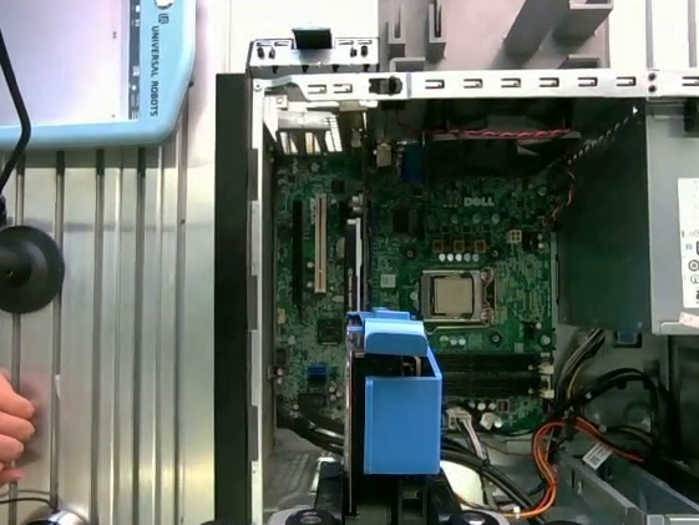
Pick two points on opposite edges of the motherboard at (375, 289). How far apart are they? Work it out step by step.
Physical size: about 24.2 cm
Endpoints: (277, 289), (551, 289)
Apparent size = 551 - 277 = 274 px
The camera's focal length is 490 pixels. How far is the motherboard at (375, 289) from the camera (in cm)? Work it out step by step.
Depth = focal length * physical size / apparent size = 490 * 24.2 / 274 = 43.3 cm
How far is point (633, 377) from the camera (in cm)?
43.4
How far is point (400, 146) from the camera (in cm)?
41.1
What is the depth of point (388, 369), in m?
0.13
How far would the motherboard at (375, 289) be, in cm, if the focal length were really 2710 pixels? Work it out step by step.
Depth = focal length * physical size / apparent size = 2710 * 24.2 / 274 = 239.4 cm
